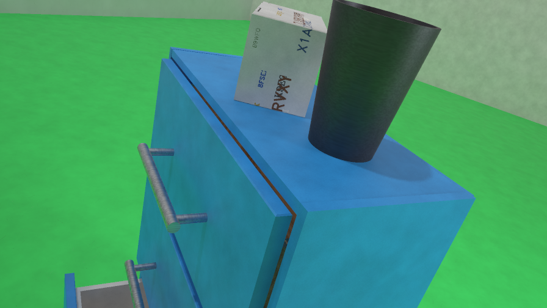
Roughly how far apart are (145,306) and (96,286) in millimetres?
92

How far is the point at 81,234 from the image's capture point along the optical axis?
863 mm

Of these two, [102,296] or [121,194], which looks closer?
[102,296]

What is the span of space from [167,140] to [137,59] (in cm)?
175.1

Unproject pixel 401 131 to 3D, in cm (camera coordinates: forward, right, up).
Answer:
(204.6, 64.1, 11.2)

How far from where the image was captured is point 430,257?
0.323 metres

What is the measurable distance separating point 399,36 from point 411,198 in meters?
0.108

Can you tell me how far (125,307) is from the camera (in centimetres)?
63.1

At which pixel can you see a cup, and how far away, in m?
[365, 77], 0.278 m

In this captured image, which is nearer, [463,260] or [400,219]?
[400,219]

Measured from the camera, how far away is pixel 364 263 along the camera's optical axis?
0.286m

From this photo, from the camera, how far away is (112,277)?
0.781 meters

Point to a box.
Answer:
(281, 59)

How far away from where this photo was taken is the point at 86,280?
759mm

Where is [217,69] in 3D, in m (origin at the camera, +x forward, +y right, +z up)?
(0.453, -0.063, 0.094)

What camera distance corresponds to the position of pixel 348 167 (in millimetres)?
303

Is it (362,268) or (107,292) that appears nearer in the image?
(362,268)

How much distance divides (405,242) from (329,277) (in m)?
0.065

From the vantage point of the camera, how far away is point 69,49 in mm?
1927
